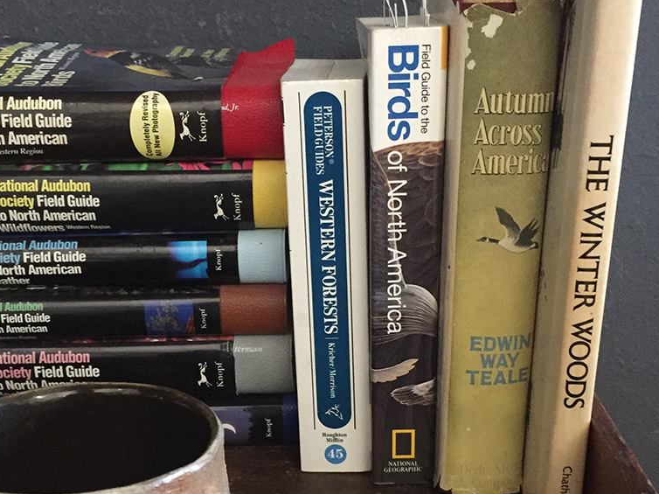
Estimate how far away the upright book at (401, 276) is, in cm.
50.1
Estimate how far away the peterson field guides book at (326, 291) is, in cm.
52.8
